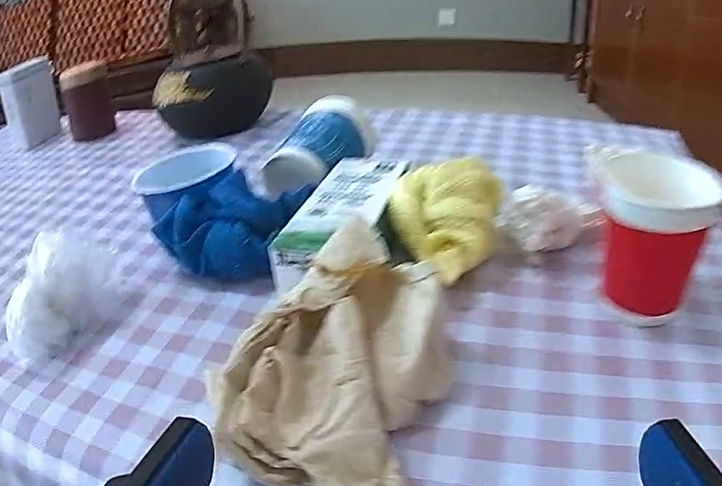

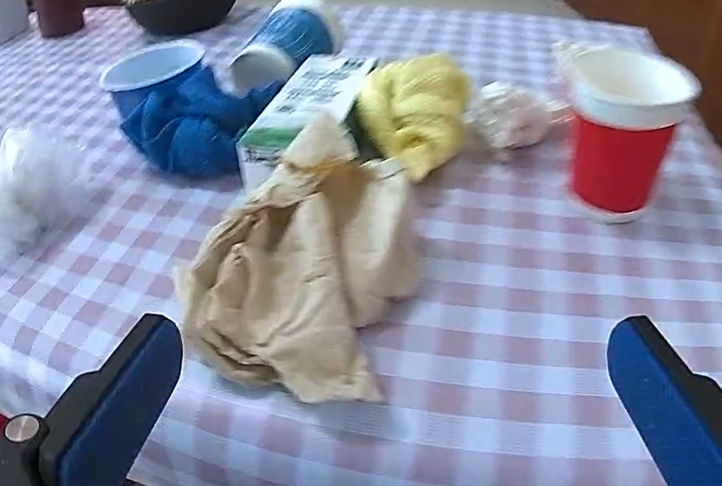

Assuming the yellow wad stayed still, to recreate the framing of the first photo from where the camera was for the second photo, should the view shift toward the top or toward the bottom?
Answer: toward the top
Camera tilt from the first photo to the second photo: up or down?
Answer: down
